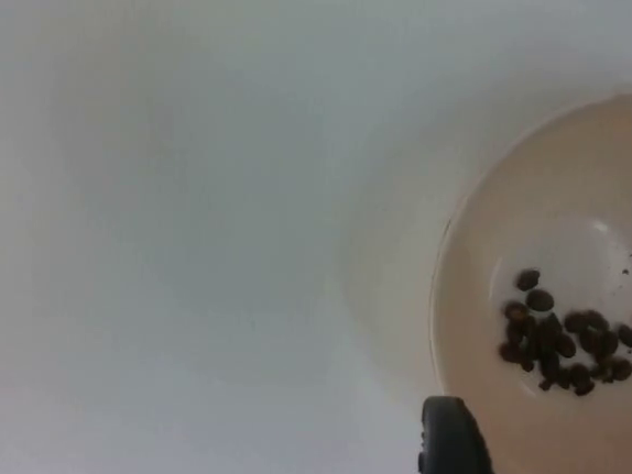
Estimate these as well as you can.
Q1. From where this photo was taken, how far away is pixel [490, 400], in centimeters? Write numbers in words.
A1. Twenty-seven centimetres.

Q2. How far away does pixel [244, 143] sit from the point where this was shot, in centimeters? Write numbers in words.
A2. Twenty-eight centimetres.

Q3. Estimate the distance from the camera to pixel [383, 106]. Use centimeters. Write numbers in words.
A3. Twenty-eight centimetres.

Q4. Camera-to-pixel [126, 436] range, in centimeters? Write numbers in words.
A4. Twenty-eight centimetres.

